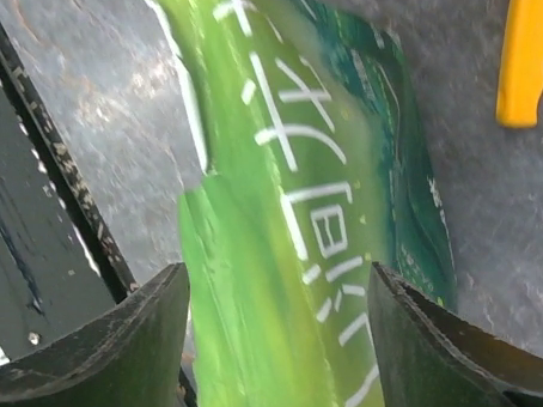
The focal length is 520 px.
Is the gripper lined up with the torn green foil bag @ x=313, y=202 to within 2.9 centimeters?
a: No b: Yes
b
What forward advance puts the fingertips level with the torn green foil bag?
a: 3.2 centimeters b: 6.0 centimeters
a
